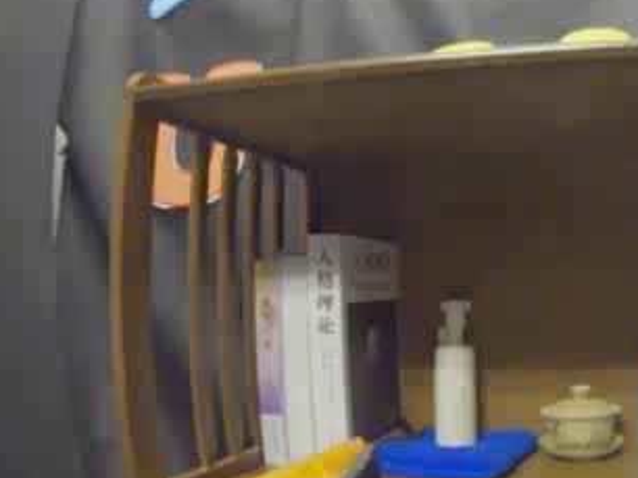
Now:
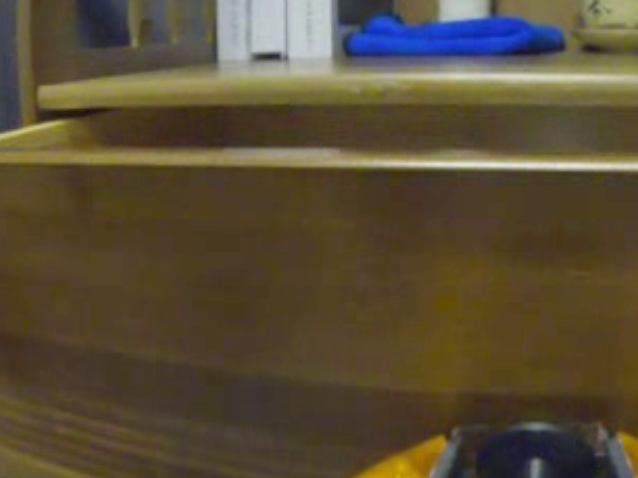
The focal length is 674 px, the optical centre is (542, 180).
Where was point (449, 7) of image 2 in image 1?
[443, 425]
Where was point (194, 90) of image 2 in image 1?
out of view
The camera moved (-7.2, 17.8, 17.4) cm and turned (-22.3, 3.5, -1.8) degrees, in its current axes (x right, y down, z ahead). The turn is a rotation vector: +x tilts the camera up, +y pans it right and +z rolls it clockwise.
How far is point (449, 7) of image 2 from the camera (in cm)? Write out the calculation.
In image 1: (443, 425)
Lens distortion: too large to triangulate
Depth by eye ≈ 54.7 cm
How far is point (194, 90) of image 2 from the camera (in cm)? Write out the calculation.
In image 1: out of view, so can't triangulate
Depth by eye ≈ 26.1 cm
